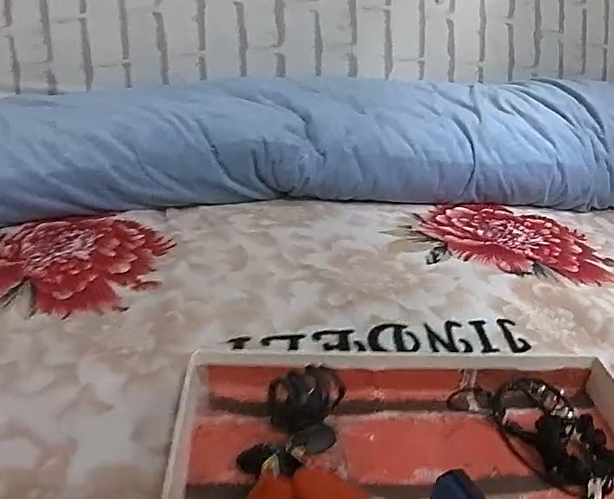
**ok so the rolled blue quilt at (252, 151) and the small charm at (300, 401), which one is further away from the camera in this shot**
the rolled blue quilt

**How long would a straight line from the small charm at (300, 401) to the rolled blue quilt at (252, 151) be? Give it in metres.**
0.474 m

**i need the depth for the point at (600, 223)
Give it in metres.**
0.804 m

**Work out whether the point at (355, 64) or the point at (579, 435) is the more distant one.**
the point at (355, 64)

**Which of the point at (463, 93) and the point at (433, 347) is the camera farther from?**
the point at (463, 93)

**Less than 0.55 m between the lens and the point at (594, 414)? True or false?**
true

**Check whether the distance from the camera to the point at (282, 290) is below 0.3 m. True or false?**
false

